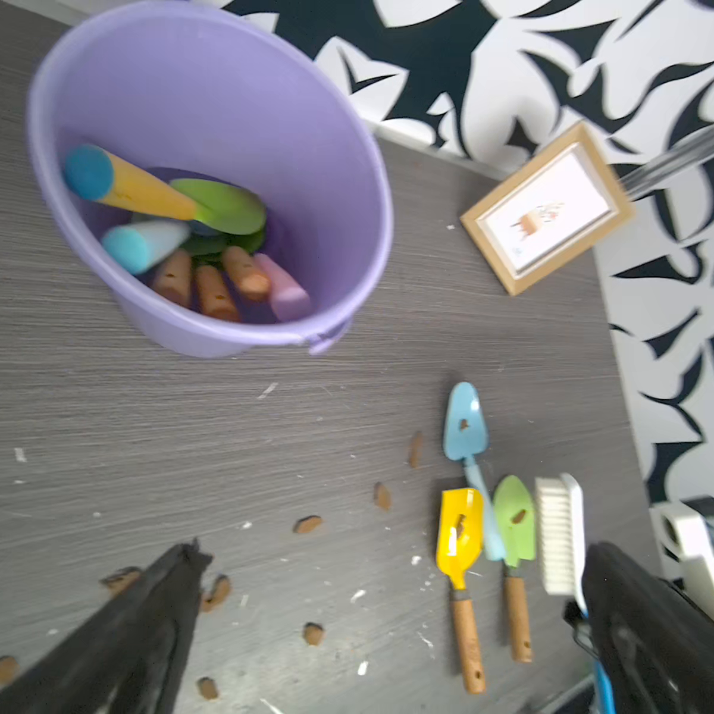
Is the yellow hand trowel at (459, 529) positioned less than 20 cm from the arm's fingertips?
no
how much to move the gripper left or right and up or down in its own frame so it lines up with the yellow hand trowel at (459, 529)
8.6 cm right, 29.9 cm down
